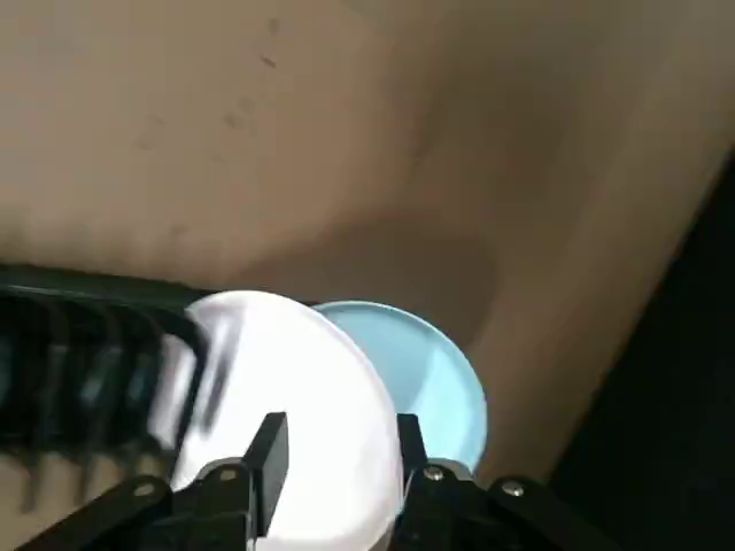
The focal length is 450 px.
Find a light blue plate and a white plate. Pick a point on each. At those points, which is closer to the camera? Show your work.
Light blue plate: pixel (432, 383), depth ≈ 34.7 cm
White plate: pixel (294, 364), depth ≈ 26.6 cm
Depths: 26.6 < 34.7
Answer: white plate
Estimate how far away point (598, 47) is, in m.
0.391
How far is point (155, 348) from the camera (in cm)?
25.6
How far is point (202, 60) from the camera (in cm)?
25.2
